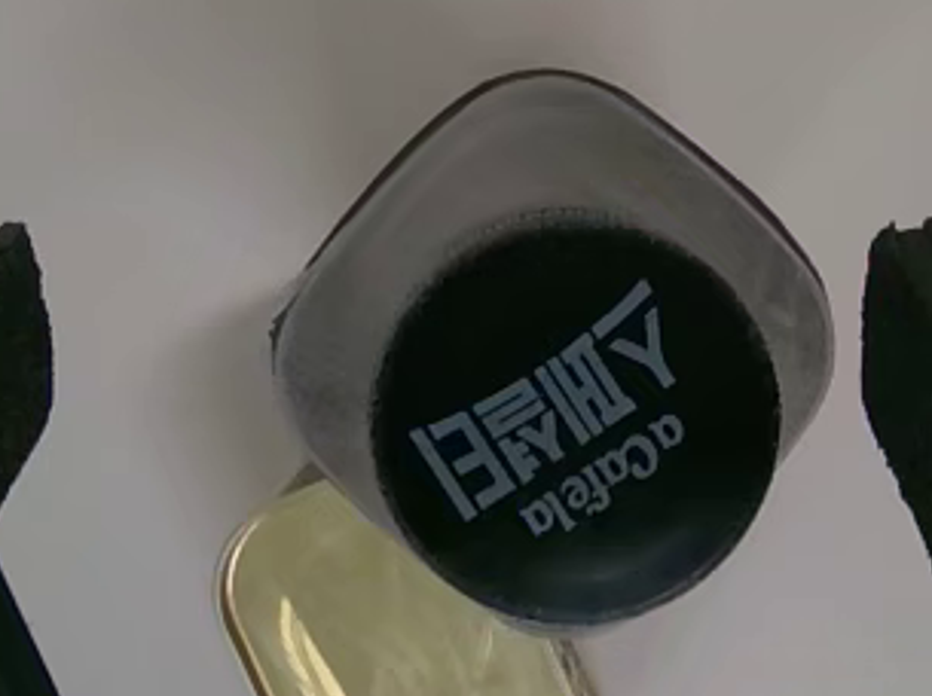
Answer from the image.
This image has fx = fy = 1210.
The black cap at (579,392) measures 0.037 m across.
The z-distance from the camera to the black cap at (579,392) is 0.112 m.
